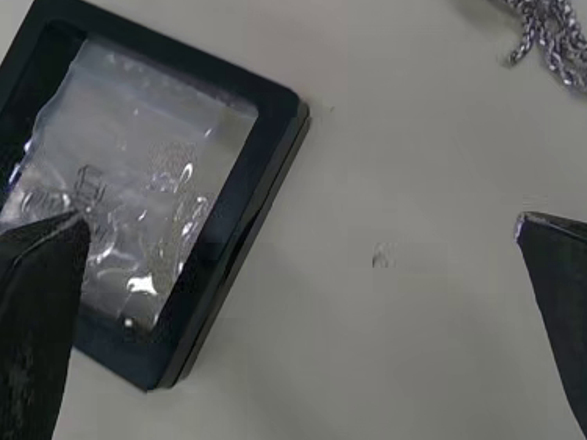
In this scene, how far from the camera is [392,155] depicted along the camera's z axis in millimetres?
142

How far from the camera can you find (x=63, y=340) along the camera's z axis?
8.8 centimetres

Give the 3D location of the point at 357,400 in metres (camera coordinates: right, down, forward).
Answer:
(0.013, 0.038, 0.137)

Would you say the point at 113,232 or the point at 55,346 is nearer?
the point at 55,346

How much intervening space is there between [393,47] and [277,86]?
0.032m

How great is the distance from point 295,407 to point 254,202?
0.047 meters

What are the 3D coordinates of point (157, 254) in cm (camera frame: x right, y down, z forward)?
(-3.2, 0.8, 14.3)

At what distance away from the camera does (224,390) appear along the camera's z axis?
14.5cm

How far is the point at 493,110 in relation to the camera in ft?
0.456

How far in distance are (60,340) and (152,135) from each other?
72 millimetres

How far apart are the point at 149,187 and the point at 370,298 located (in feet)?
0.190

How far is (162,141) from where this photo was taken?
147 mm

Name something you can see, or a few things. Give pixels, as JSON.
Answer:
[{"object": "window", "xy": [115, 205]}]

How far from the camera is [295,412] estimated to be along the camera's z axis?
0.141 m

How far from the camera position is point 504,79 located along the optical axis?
0.139m

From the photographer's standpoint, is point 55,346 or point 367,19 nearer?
point 55,346

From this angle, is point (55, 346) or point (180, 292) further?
point (180, 292)

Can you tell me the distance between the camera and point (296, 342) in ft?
0.469
